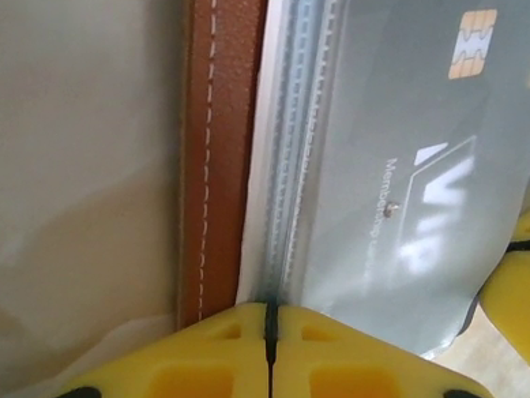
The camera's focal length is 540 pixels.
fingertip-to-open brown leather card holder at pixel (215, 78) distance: 0.050 m
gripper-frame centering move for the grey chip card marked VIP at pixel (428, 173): right: 0.027 m; up: 0.025 m
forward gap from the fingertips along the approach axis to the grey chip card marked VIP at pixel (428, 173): 0.013 m
